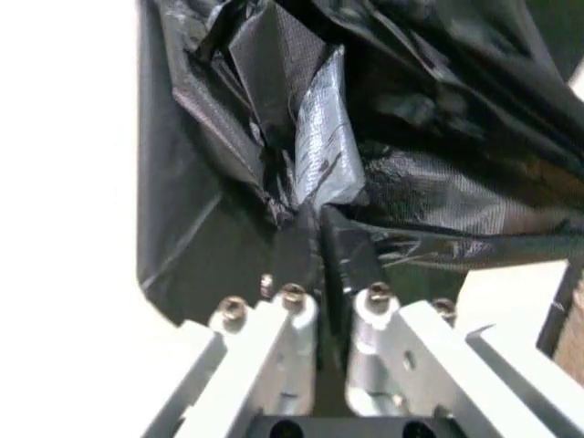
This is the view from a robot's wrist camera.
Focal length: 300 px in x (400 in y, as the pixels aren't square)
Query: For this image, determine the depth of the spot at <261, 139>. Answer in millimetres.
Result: around 161 millimetres
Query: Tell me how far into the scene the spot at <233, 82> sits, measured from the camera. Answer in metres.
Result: around 0.160 metres
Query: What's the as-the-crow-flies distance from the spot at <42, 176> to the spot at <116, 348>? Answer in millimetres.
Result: around 109 millimetres
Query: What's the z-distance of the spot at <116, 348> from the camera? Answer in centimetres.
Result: around 23.3 centimetres
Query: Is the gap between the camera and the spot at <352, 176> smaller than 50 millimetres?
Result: no
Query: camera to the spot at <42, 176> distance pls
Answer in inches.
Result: around 7.9 inches
